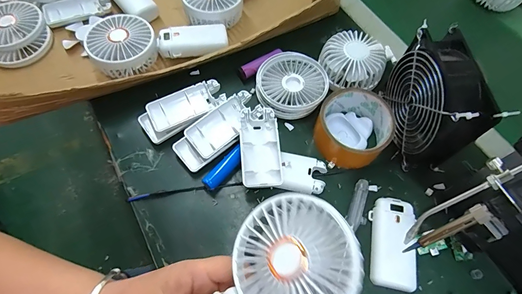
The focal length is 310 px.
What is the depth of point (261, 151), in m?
0.35
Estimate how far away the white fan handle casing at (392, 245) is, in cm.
33.1
